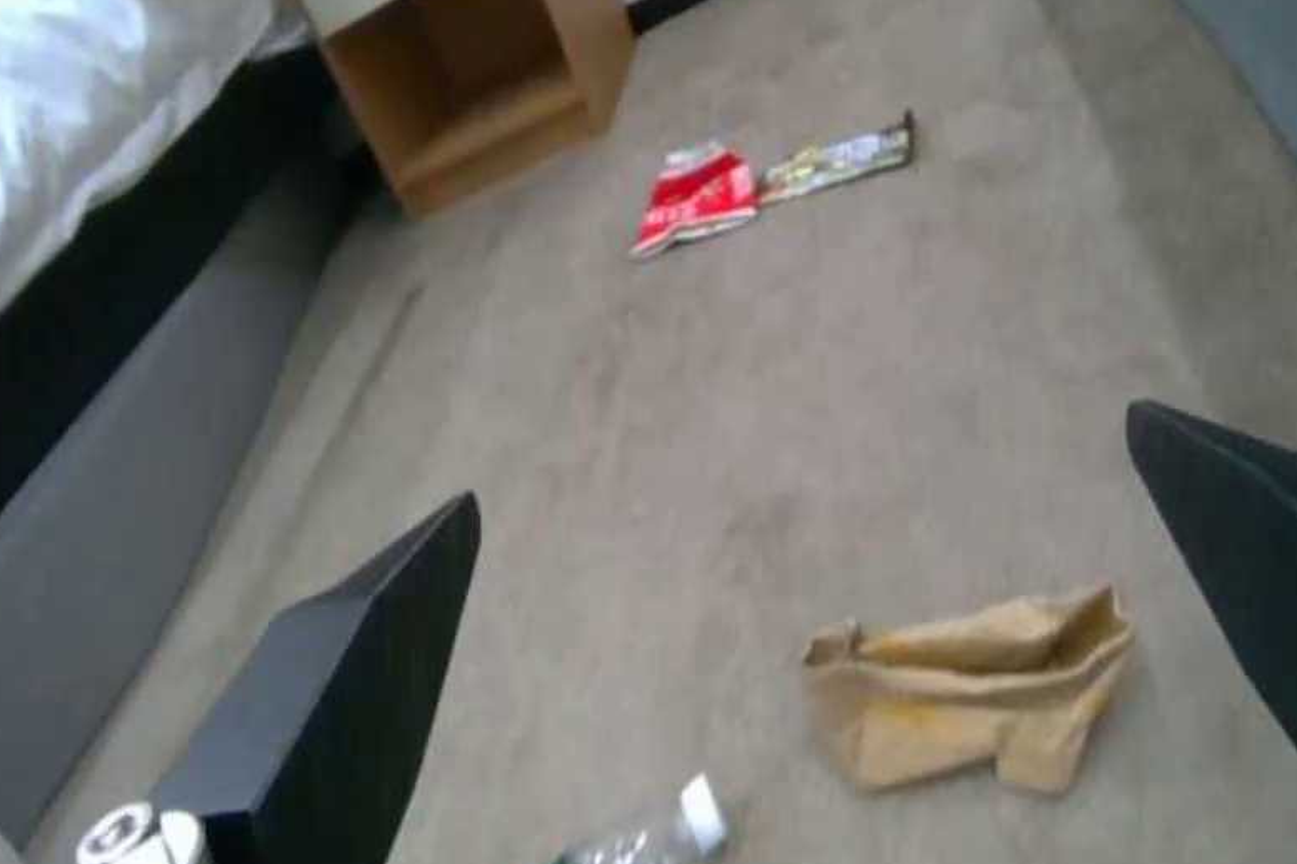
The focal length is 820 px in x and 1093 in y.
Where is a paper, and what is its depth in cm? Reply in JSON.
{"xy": [966, 693], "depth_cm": 46.0}
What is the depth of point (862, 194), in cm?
90.6
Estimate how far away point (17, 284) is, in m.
0.841
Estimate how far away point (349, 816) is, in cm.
8.9
